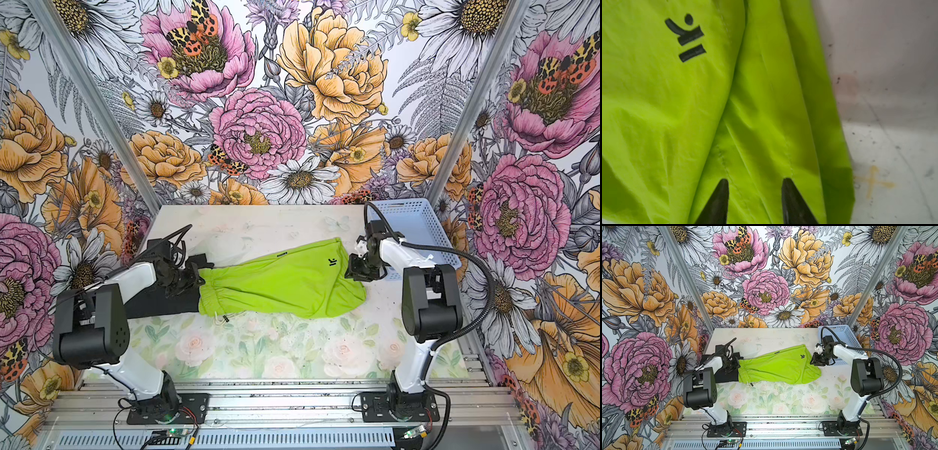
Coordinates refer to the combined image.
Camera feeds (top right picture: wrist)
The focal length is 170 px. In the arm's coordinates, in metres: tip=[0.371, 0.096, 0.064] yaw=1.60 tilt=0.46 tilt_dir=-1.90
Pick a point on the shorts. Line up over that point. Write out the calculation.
Shorts: pixel (624, 65)
Spot straight below the gripper: (772, 152)
Offset right in the picture ≈ -0.124 m
Offset up in the picture ≈ 0.056 m
Picture right, in the arm's axes = (cos(yaw), sin(yaw)) = (cos(1.60), sin(1.60)) = (-0.029, 1.000)
Picture up, in the arm's axes = (-sin(yaw), cos(yaw)) = (-1.000, -0.029)
Move = offset right × picture right + offset up × picture up = -0.124 × (-0.029, 1.000) + 0.056 × (-1.000, -0.029) = (-0.052, -0.126) m
Goal = tip + move = (0.371, 0.096) + (-0.052, -0.126) = (0.319, -0.030) m
Length of the move = √((-0.052)² + (-0.126)²) = 0.136 m
Lined up before the move (within 0.02 m)? 0.136 ≥ 0.02, so no
